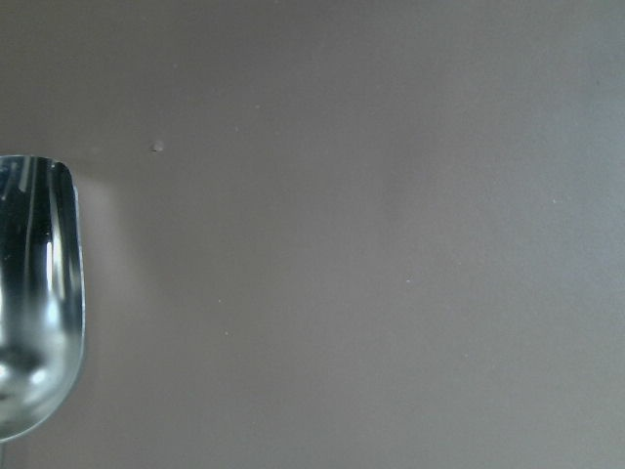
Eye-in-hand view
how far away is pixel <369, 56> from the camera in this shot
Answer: Around 0.252 meters.
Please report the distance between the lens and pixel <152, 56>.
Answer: Around 0.247 meters.
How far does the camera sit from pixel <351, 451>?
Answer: Around 0.286 meters.
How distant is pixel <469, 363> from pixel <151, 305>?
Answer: Around 0.197 meters.
